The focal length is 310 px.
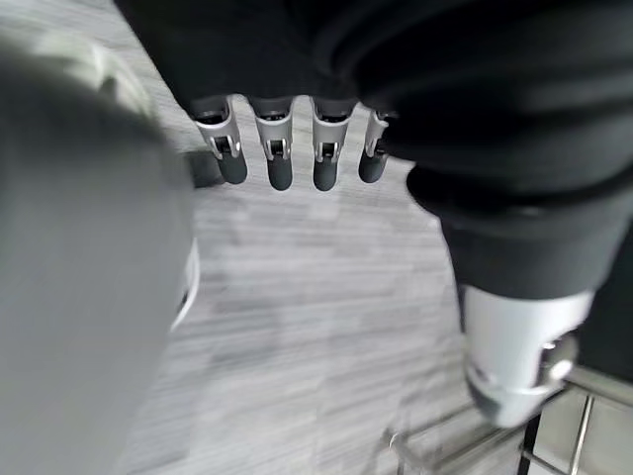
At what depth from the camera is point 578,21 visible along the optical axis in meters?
0.037

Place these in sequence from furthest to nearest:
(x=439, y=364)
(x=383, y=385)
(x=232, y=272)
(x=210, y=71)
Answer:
1. (x=439, y=364)
2. (x=383, y=385)
3. (x=232, y=272)
4. (x=210, y=71)

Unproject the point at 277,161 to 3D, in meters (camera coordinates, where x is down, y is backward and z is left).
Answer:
(-0.053, -0.173, 0.025)

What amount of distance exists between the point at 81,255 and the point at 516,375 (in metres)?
0.152

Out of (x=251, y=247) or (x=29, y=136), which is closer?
(x=29, y=136)

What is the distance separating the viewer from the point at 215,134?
13.7 cm

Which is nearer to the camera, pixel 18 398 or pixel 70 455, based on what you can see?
pixel 18 398

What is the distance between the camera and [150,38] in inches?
2.83

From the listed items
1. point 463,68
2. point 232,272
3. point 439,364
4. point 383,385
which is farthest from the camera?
point 439,364

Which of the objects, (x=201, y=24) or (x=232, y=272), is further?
(x=232, y=272)

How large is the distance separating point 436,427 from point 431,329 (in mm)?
401

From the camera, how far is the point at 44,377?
12.3 centimetres

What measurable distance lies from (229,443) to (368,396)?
39.8 cm

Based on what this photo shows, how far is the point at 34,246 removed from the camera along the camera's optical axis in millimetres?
110

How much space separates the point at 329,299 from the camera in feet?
2.535

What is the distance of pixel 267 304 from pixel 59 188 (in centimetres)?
58.6

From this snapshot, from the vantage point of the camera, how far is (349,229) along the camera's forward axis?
0.764m

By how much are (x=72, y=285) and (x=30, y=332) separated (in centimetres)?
2.1

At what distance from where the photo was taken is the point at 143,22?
66mm

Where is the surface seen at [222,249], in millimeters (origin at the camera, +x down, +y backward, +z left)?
(-12, -615, 200)

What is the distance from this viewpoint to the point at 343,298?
794 mm

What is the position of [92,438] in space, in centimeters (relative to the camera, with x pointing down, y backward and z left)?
(9.2, -15.6, 11.6)

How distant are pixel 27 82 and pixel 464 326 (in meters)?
0.178
